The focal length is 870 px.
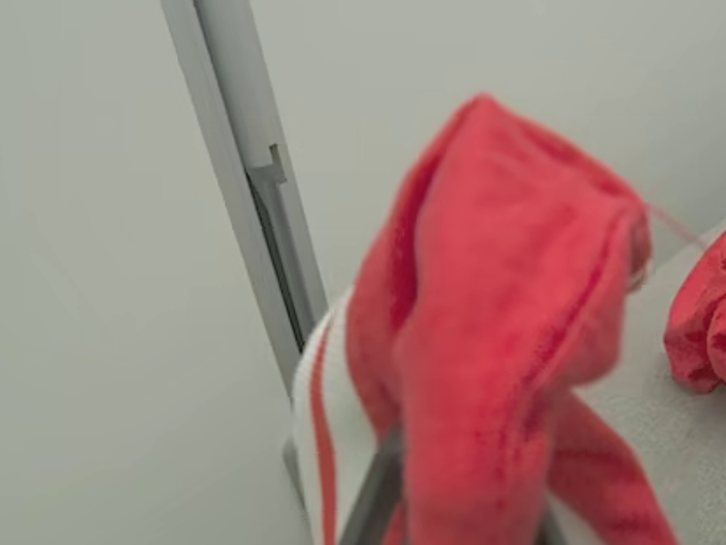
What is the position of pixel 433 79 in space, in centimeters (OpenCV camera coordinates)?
(7.1, -18.5, 85.8)

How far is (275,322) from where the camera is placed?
31.04 inches

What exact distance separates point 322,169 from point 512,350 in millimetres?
727

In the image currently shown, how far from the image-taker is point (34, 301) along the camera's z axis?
649 mm

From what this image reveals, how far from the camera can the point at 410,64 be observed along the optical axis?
32.82 inches

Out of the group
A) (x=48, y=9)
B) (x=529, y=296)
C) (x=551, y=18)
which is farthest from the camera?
(x=551, y=18)

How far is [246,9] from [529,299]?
68.9 cm

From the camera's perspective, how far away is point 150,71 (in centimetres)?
68.8

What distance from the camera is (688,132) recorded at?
3.801 ft

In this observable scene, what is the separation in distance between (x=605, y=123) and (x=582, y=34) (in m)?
0.115

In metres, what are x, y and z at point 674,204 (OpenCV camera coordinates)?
(0.435, -0.096, 1.178)

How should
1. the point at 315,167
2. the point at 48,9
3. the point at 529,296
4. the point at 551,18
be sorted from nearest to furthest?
the point at 529,296 < the point at 48,9 < the point at 315,167 < the point at 551,18

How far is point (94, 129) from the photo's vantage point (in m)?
0.664

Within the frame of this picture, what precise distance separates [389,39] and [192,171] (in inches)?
9.00

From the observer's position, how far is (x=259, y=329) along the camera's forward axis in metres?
0.778

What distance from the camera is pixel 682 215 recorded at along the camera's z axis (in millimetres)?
1196

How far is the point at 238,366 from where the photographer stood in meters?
0.768

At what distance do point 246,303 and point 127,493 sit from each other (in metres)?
0.187

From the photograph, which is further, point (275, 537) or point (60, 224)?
point (275, 537)

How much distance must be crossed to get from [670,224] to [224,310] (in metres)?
0.701

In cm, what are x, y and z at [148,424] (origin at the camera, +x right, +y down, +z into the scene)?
(-17.4, 12.6, 71.9)

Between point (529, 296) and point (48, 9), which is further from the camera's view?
point (48, 9)

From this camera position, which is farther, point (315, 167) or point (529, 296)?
point (315, 167)
